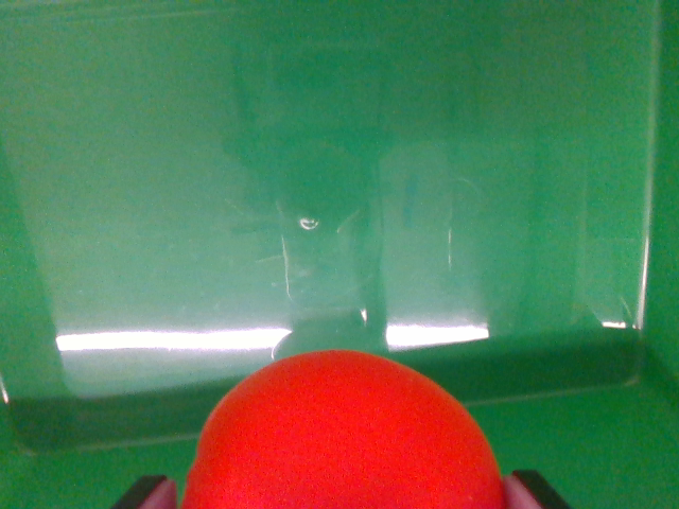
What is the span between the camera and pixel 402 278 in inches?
13.03

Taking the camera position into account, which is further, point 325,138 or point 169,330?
point 169,330

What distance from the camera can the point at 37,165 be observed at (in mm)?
301

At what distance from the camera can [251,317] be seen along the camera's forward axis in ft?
1.093

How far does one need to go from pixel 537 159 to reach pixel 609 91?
1.74 inches

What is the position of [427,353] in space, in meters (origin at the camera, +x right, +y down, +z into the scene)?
(0.044, 0.049, 0.346)

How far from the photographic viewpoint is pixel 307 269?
326mm

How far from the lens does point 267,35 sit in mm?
289

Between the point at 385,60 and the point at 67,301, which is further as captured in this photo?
the point at 67,301

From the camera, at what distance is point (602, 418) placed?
344mm

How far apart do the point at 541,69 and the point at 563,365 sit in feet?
0.513

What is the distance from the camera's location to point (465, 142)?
0.311 meters

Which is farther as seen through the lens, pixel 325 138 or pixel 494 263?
pixel 494 263

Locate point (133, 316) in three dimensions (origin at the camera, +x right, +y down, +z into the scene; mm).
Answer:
(-107, 28, 328)

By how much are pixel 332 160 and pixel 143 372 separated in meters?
0.148

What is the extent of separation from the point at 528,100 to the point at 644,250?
0.101 meters

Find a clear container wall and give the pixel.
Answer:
[319, 191]

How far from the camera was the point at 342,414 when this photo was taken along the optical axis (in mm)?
122
